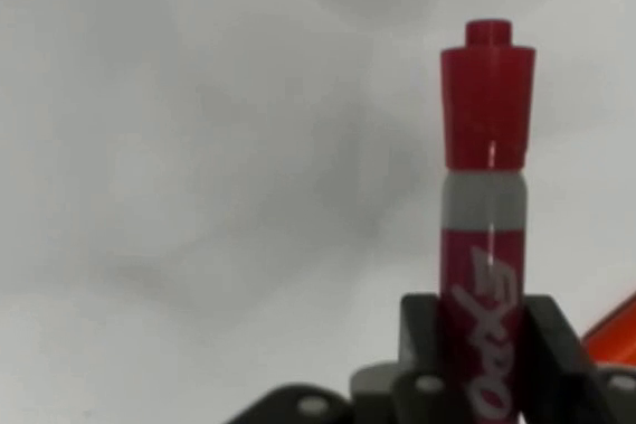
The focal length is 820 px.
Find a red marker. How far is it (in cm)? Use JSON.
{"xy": [486, 69], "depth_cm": 15.0}
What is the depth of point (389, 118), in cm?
31.2
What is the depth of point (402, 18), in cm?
29.7
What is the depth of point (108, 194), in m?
0.308
